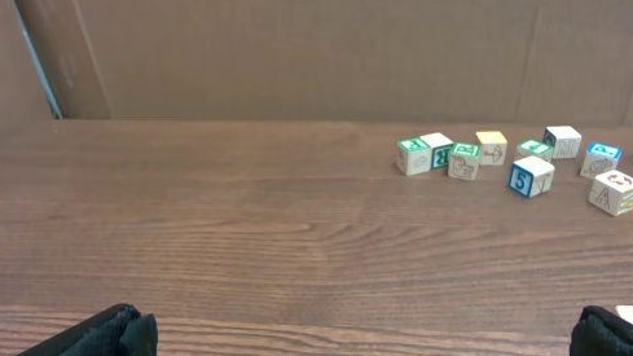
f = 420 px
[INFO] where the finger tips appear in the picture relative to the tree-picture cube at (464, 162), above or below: below
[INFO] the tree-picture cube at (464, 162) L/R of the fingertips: right
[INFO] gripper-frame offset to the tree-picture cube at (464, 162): 12.4 cm right, 11.0 cm down and 34.8 cm forward
